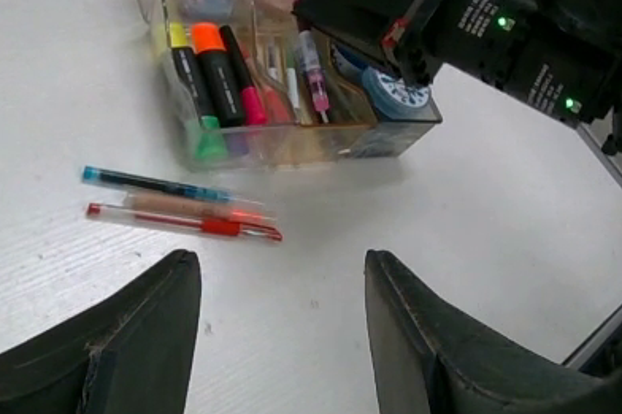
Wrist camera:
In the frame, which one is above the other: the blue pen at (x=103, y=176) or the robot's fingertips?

In the frame, the blue pen at (x=103, y=176) is above the robot's fingertips.

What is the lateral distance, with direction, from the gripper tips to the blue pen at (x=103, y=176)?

Close to 14 centimeters left.

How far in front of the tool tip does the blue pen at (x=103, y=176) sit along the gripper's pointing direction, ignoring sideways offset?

That'd be 22 centimeters.

